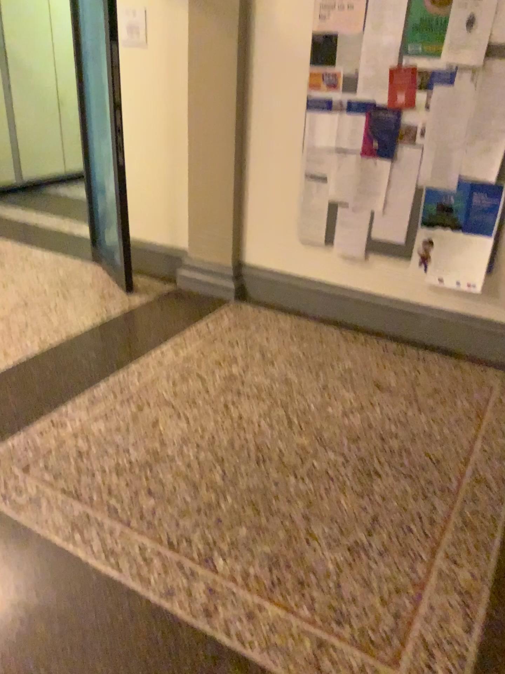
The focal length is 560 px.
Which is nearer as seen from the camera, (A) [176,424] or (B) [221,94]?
(A) [176,424]

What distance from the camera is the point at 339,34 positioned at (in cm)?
305

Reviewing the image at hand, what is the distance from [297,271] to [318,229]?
0.32 metres

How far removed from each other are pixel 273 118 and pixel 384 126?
0.71 m

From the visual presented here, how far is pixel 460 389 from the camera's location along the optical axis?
3014mm

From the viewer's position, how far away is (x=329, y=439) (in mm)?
2584

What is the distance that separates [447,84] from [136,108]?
210 cm

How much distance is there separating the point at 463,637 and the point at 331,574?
0.43 meters

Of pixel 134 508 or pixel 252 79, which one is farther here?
pixel 252 79

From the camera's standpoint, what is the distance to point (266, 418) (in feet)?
8.93

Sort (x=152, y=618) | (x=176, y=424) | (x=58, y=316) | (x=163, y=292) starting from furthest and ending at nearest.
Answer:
(x=163, y=292)
(x=58, y=316)
(x=176, y=424)
(x=152, y=618)

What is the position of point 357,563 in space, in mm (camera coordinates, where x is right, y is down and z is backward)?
(366, 805, -1934)

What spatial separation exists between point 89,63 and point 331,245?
2.19m

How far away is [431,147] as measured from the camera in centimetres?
301

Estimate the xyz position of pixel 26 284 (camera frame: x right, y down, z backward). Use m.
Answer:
(-1.69, -0.34, -4.20)

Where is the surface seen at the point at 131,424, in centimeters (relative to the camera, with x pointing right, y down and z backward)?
(-56, 44, -263)

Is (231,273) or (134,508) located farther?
(231,273)

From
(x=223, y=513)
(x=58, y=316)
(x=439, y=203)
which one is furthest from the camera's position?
(x=58, y=316)

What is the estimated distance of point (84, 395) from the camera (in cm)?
283

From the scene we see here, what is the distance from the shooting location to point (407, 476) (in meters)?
2.36

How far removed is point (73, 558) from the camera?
1.90 m

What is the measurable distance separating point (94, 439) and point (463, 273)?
84.1 inches

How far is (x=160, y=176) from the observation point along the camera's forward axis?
13.2ft
